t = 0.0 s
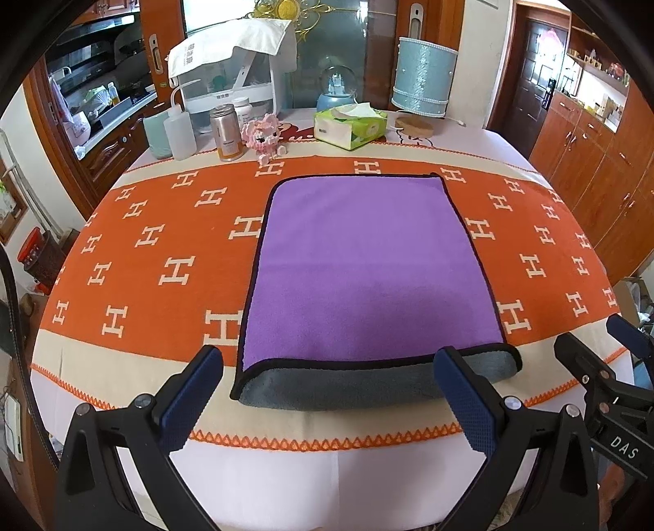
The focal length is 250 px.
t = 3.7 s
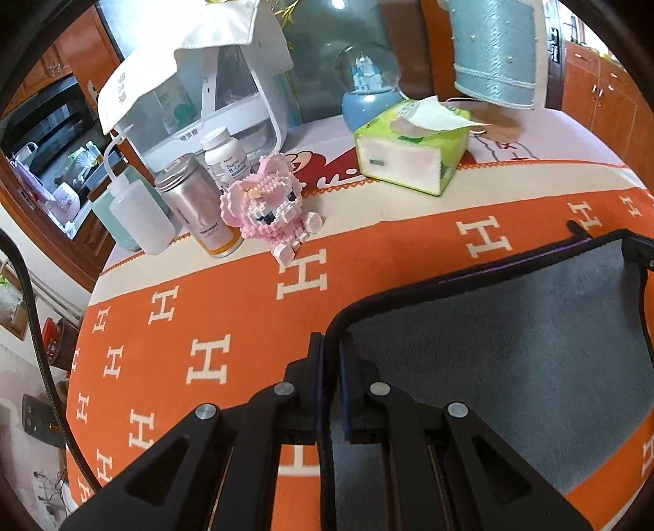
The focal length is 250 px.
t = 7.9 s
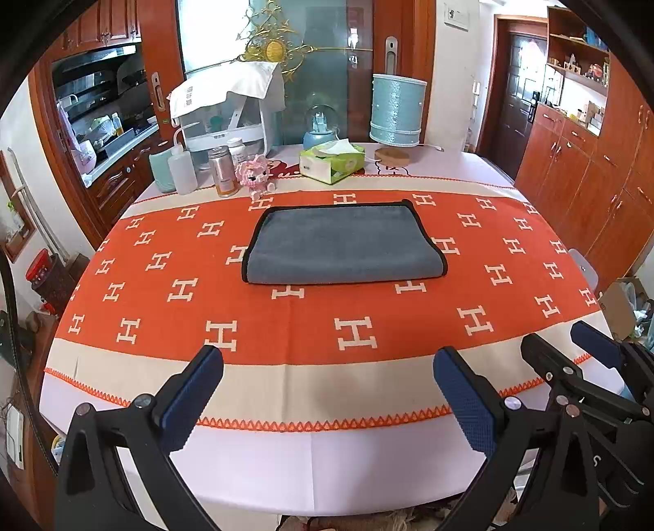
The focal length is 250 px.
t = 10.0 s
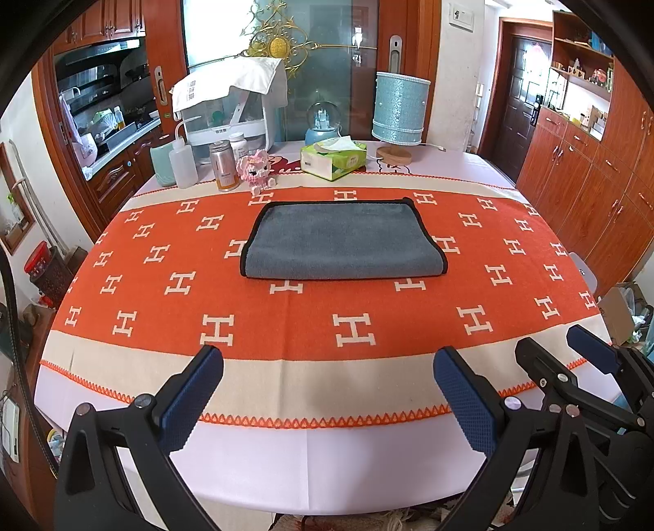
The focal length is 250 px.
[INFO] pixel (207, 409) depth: 23.1 cm
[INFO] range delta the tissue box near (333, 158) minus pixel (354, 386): 23.5 cm
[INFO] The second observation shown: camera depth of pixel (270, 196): 19.5 cm
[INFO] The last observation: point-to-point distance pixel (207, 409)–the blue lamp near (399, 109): 67.6 cm
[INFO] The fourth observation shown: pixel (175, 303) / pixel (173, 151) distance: 40.8 cm
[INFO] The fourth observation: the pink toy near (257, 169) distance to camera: 47.5 cm
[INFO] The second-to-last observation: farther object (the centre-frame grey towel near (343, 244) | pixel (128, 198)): pixel (128, 198)
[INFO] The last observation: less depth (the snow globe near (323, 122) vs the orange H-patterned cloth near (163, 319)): the orange H-patterned cloth
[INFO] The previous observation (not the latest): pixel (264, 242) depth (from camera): 39.5 cm
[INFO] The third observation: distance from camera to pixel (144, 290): 35.3 cm
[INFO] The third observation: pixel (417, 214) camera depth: 43.9 cm
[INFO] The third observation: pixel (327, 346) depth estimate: 29.3 cm
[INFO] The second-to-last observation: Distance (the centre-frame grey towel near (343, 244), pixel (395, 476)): 32.5 cm
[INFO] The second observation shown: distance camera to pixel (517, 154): 25.1 cm
